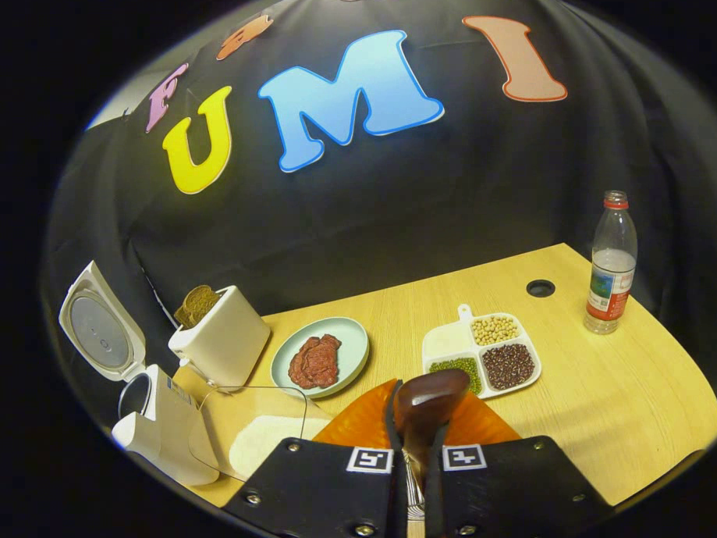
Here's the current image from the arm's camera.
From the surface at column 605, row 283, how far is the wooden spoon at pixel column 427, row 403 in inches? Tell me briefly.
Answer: About 11.0 inches.
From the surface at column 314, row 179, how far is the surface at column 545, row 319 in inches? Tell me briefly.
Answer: About 19.2 inches.
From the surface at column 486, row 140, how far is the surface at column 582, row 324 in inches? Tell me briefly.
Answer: About 14.8 inches.
